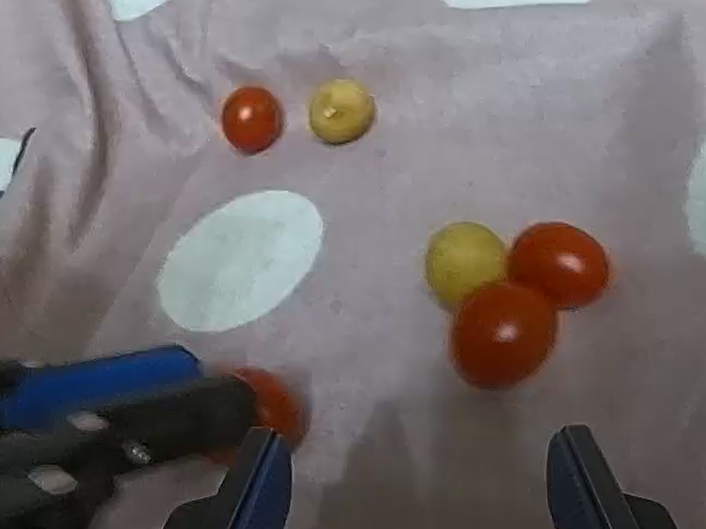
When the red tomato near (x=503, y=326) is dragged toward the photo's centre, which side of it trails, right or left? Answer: Right
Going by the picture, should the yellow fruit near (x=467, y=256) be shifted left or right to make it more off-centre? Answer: Right
